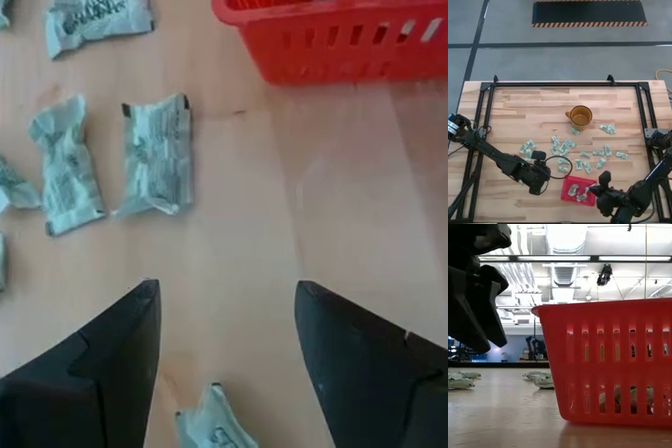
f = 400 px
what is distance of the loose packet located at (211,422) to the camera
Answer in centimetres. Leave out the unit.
14.1
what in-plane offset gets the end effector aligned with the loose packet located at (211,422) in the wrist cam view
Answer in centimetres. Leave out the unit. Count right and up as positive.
(-0.3, -5.7)
